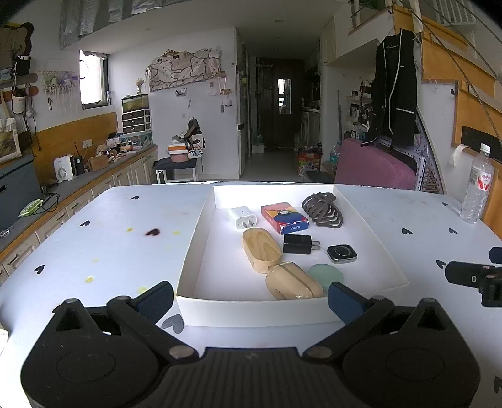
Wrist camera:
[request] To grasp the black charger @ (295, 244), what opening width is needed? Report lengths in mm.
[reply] Approximately 30 mm.
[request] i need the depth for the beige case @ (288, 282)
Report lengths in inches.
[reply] Approximately 10.1 in.
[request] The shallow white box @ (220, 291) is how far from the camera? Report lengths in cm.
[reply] Approximately 29.8 cm.
